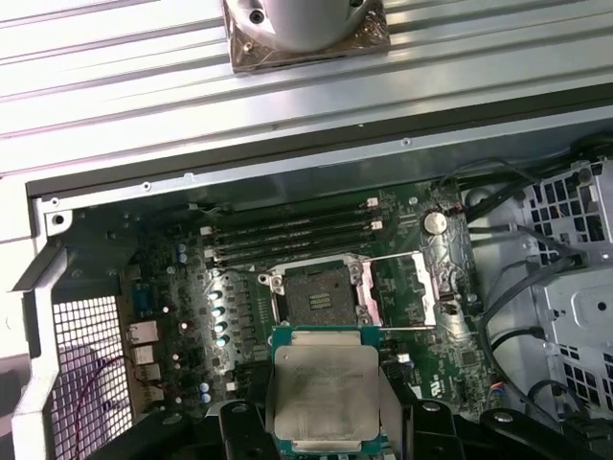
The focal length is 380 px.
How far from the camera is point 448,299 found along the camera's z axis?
0.324m

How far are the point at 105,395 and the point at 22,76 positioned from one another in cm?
32.6

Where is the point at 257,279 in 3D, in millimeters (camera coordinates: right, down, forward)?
(-42, 40, 342)

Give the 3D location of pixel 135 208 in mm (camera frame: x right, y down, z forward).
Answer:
(-121, -18, 271)

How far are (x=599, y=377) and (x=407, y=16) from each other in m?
0.365

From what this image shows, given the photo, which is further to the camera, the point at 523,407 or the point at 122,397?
the point at 523,407

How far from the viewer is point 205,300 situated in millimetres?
341

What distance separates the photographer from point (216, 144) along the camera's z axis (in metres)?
0.377

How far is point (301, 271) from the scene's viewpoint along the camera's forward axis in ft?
1.115

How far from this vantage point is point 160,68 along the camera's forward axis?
0.383 meters

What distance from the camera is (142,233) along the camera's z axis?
0.348 meters

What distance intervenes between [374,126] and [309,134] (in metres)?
0.034

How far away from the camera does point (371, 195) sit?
345 mm

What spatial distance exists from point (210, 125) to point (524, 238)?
12.63 inches

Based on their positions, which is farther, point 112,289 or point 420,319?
point 420,319

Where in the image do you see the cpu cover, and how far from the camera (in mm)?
(402, 288), 339 mm

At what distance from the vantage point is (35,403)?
19.4 cm

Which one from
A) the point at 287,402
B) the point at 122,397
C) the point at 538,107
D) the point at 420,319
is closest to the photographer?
the point at 287,402
